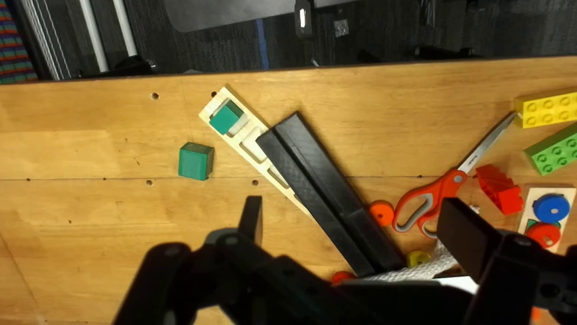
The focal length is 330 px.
**Is the orange token narrow enough relative to a 7 cm gripper opening? Format: JSON**
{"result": true}

**Going by the photo, to move the red brick at (500, 189) to where the orange token is, would you go right or left? Format: JSON**
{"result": "left"}

**To place the holder at (536, 193) at the orange token, which direction across the image would it travel, left or right? Format: JSON**
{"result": "left"}

